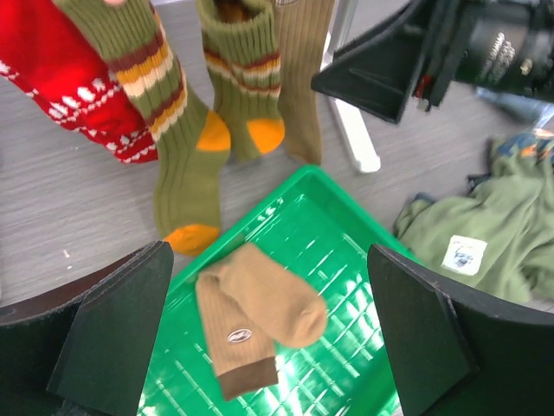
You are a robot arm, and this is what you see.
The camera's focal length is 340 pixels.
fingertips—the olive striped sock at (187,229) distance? 27.0 cm.
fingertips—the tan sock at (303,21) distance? 20.0 cm.
